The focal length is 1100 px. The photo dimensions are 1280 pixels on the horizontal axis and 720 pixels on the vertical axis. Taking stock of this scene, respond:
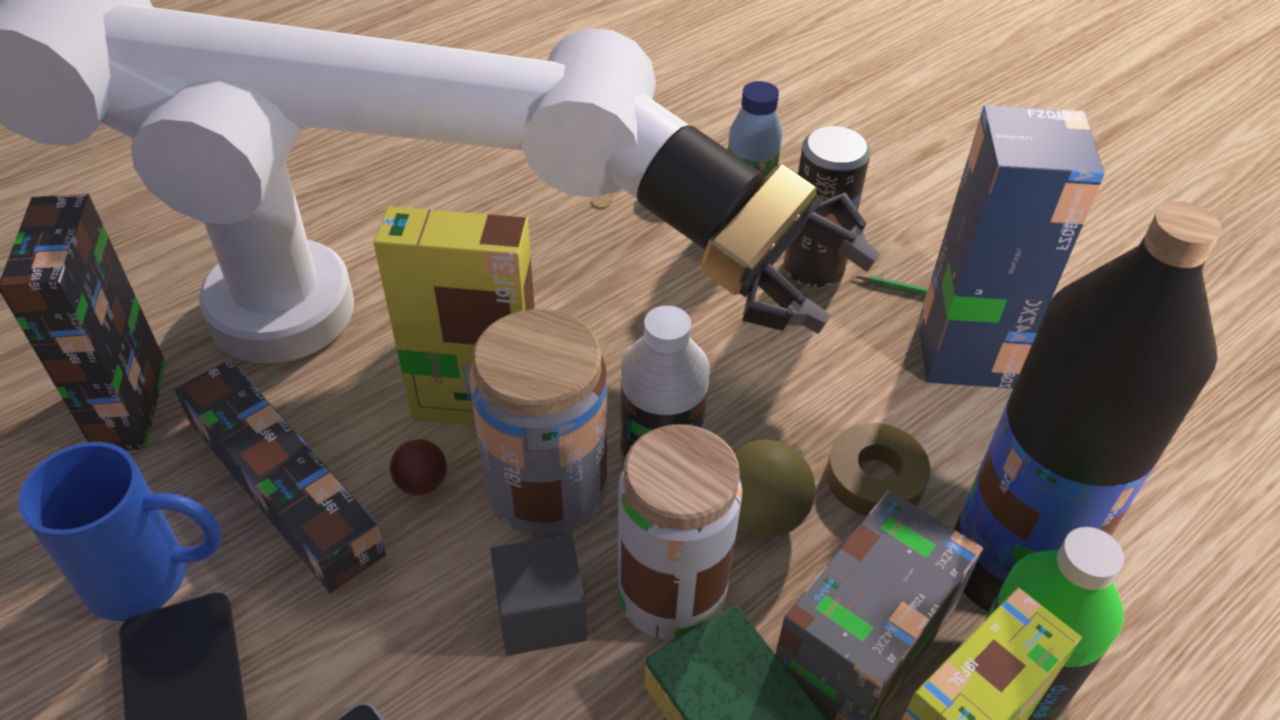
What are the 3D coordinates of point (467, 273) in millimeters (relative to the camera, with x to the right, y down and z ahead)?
(-111, -56, 707)

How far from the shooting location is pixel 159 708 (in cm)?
66.7

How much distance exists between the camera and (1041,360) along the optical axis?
0.591m

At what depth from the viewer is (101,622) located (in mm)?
714

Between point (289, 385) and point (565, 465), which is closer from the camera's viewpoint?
point (565, 465)

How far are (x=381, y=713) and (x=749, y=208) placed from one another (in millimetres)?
423

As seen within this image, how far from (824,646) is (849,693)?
0.037 m

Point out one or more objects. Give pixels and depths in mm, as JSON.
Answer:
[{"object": "ball", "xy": [773, 488], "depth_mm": 721}]

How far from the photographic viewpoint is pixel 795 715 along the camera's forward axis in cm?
64.2

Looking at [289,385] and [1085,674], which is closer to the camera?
[1085,674]

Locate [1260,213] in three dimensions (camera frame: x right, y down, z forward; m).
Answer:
(0.572, -0.135, 1.010)

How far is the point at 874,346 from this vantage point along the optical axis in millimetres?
890

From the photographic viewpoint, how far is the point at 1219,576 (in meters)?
0.753

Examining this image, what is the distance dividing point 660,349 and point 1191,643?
1.307ft

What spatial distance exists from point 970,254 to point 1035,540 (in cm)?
20.8

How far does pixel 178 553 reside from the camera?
0.716 m

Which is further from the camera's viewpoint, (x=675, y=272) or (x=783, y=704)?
(x=675, y=272)

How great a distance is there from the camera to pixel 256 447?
0.759 meters
